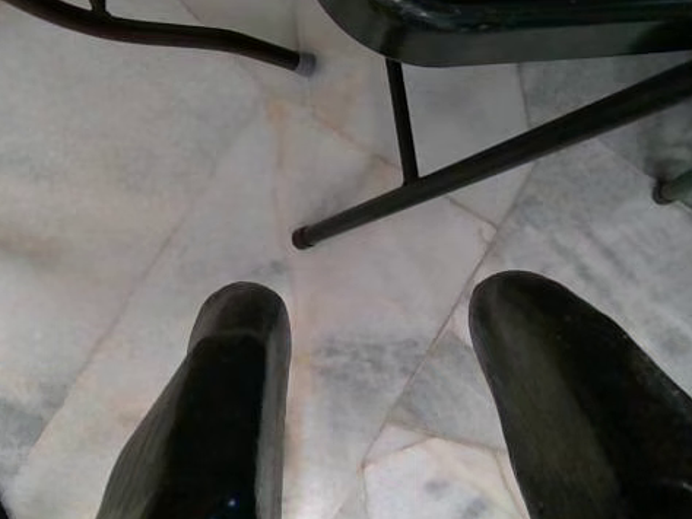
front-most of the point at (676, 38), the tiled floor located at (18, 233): the point at (676, 38)
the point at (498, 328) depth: 9 centimeters
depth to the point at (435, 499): 65 centimeters
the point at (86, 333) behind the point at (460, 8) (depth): 35 centimeters
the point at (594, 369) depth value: 7 centimeters
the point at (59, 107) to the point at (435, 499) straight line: 62 centimeters
